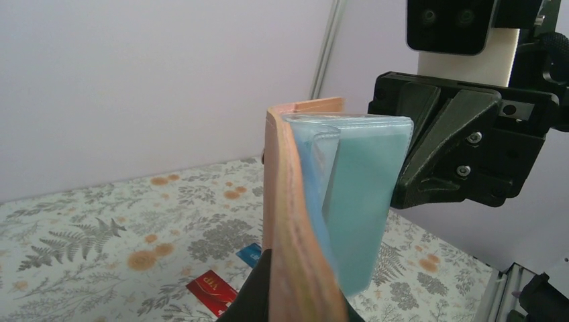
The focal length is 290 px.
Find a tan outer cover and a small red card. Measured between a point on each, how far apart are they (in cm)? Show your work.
Tan outer cover: at (304, 295), depth: about 6.6 cm
Small red card: at (210, 288), depth: about 46.6 cm
Gap in the image plane: about 21.7 cm
Depth gap = 46.6 - 6.6 = 40.0 cm
Total distance = sqrt(gap in the image plane^2 + depth gap^2) = sqrt(21.7^2 + 40.0^2) = 45.5 cm
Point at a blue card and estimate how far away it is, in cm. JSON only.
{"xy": [249, 254], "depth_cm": 55.7}
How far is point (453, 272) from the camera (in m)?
0.65
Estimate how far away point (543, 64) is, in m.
0.22
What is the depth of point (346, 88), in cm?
96.3
